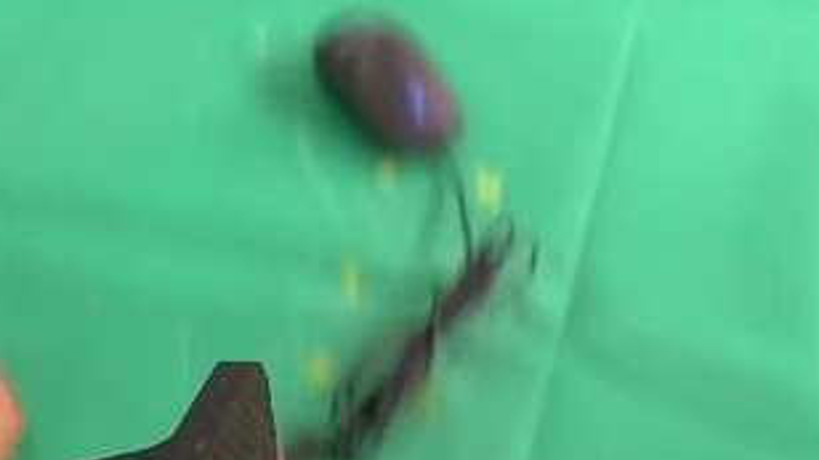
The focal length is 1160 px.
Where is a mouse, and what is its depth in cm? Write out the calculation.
Pixel: (381, 78)
Edge pixels: (332, 26), (448, 143)
Size in pixels = √((448 − 332)² + (143 − 26)²) = 165 px
Physical size ≈ 9.3 cm
Distance = focal length × physical size ÷ size in pixels = 1160 × 9.3 ÷ 165 = 65.4 cm
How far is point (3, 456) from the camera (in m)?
0.507
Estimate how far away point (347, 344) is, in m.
0.564
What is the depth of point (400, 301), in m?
0.583
